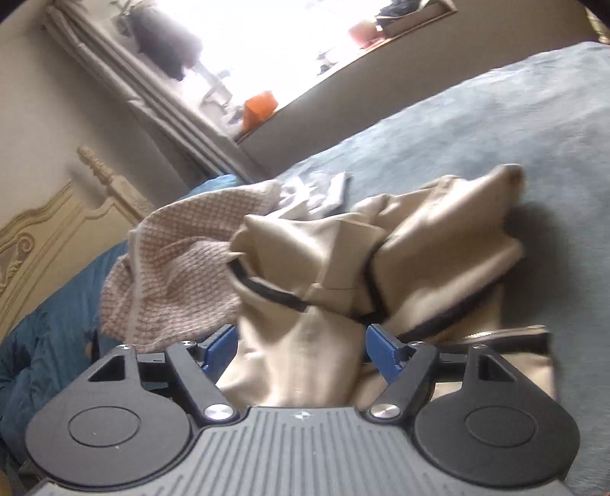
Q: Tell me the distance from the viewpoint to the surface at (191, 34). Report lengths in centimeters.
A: 135.0 cm
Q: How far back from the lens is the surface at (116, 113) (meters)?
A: 1.292 m
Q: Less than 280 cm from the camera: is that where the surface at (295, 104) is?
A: Yes
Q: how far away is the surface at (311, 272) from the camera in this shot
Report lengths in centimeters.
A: 28.0 cm
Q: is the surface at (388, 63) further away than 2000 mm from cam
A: No
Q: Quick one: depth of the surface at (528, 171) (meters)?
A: 0.243 m
